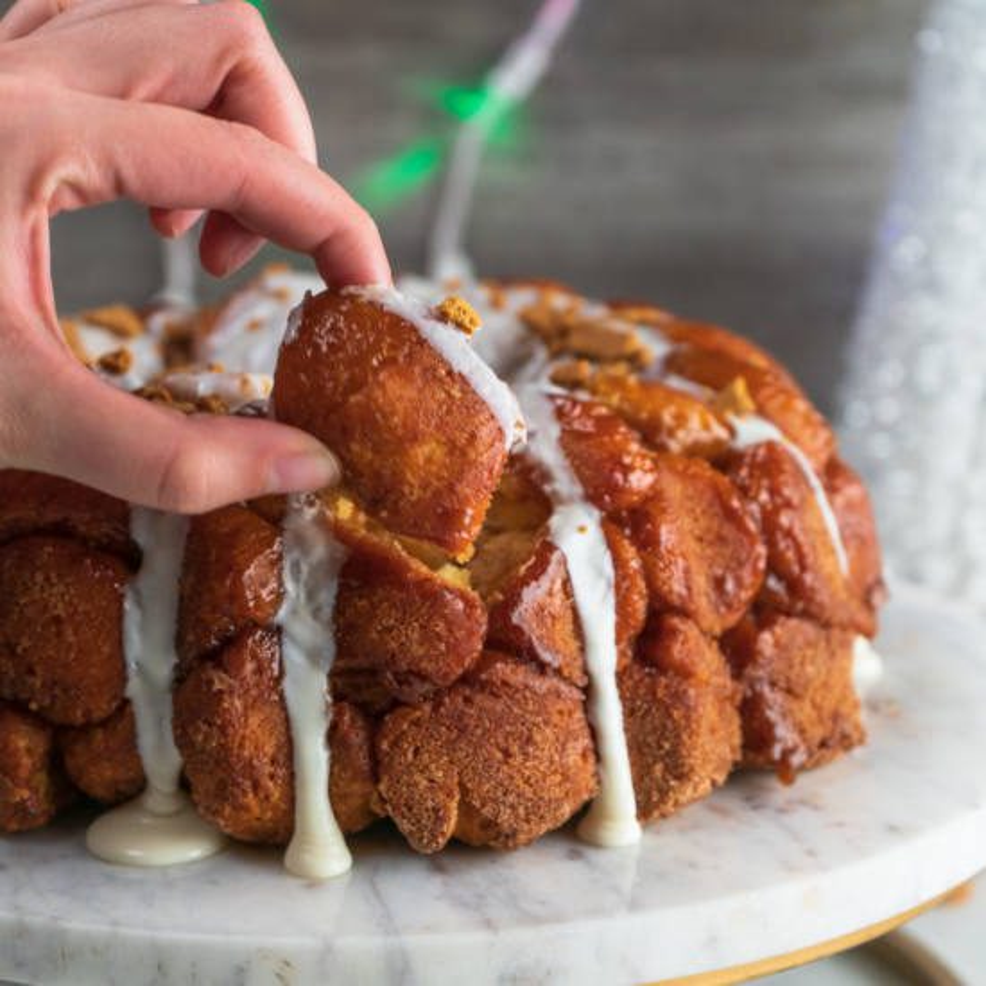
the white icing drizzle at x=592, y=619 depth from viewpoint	44.8 cm
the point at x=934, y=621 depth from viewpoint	56.9 cm
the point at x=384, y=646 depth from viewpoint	43.4 cm
